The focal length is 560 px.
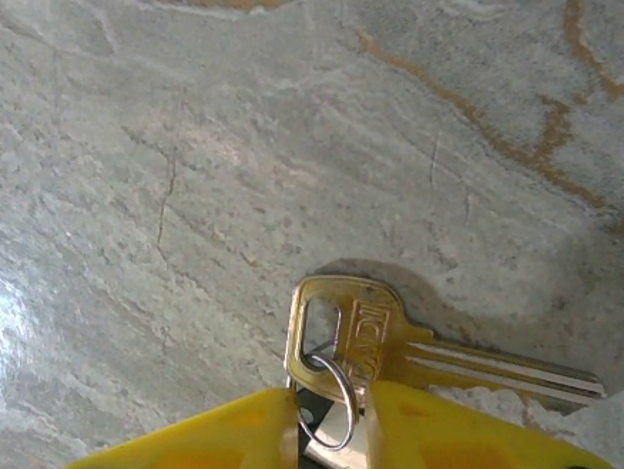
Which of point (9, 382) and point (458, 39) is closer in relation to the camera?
point (458, 39)

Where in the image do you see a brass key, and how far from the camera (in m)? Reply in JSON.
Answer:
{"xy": [438, 351], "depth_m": 0.095}

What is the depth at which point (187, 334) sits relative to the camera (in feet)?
0.374

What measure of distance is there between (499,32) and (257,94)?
0.123ft

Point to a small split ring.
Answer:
(348, 399)

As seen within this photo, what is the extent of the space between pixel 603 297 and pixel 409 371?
3.4cm

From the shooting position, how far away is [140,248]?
0.109m

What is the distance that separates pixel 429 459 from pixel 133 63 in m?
0.076

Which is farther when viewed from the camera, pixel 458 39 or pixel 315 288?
pixel 315 288

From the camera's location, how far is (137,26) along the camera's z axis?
0.292 feet

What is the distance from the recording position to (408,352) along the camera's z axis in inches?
3.80

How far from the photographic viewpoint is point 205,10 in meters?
0.084

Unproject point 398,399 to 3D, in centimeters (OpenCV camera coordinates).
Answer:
(1.3, 2.5, 8.5)

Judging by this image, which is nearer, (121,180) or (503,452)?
(503,452)

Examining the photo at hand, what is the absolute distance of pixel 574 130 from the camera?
75 mm

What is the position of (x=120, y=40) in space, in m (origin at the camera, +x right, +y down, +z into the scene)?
(-0.032, -0.032, 0.091)

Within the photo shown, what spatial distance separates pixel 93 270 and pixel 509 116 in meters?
0.085

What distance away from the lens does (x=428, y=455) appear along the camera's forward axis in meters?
0.072

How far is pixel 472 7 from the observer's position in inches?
2.84
